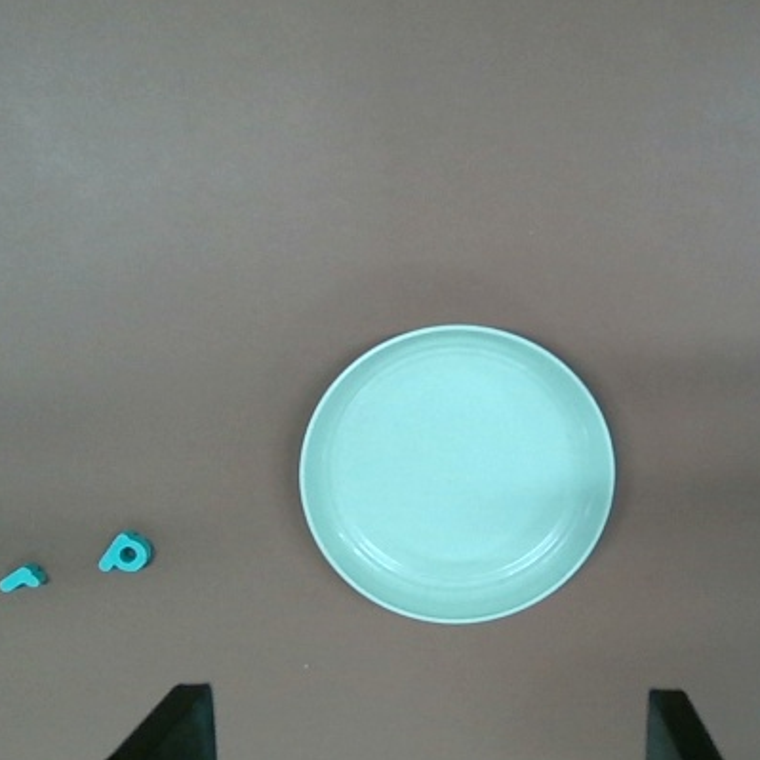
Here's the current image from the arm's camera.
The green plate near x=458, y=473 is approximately 20.2 cm in width.
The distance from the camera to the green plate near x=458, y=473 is 49.1 cm.
